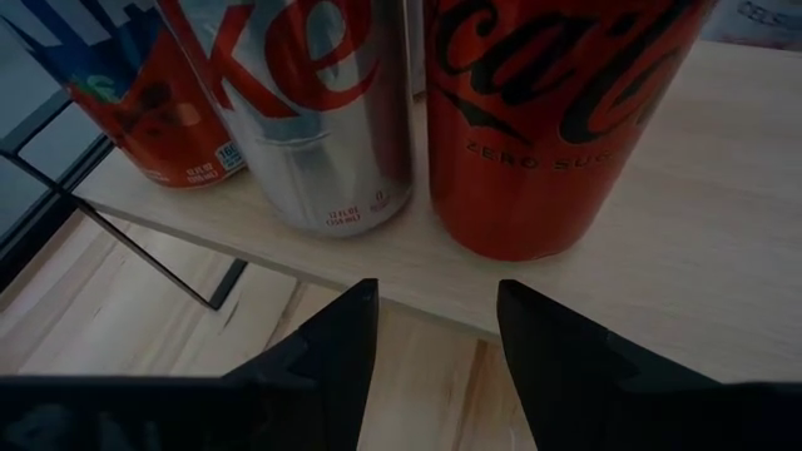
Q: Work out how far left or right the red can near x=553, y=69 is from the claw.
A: 2.0 cm to the right
